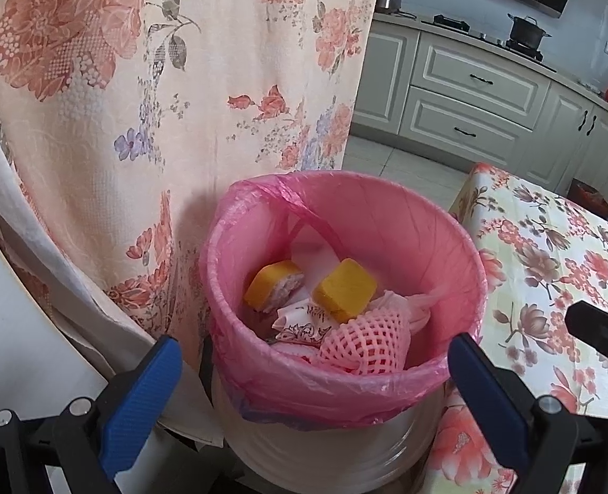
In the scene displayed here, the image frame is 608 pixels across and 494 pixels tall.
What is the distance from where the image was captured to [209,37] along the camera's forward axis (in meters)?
0.232

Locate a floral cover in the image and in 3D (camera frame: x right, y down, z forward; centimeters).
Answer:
[554, 259], at (37.1, 1.9, 37.7)

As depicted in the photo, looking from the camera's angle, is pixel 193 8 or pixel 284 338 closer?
pixel 193 8

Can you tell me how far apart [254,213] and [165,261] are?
0.342 feet

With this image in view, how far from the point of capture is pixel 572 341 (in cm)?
27.9

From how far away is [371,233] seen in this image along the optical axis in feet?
1.243

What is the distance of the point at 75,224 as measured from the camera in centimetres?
16.6

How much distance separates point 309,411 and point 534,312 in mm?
294

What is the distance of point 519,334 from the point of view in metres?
0.291

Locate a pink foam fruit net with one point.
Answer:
(364, 341)

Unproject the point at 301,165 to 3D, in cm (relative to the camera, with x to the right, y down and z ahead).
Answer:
(-0.5, -12.8, 50.1)

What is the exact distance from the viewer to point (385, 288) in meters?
0.411

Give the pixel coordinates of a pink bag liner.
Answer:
(443, 238)

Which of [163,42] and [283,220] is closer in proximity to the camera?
[163,42]

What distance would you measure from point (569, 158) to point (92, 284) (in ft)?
6.729

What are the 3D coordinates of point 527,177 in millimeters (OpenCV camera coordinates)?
(1287, -406, 1524)

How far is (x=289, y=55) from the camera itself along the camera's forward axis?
1.070 ft

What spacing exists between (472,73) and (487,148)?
438 mm

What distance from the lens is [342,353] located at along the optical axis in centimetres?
25.3

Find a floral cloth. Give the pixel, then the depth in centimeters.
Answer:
(148, 59), 17.5 centimeters
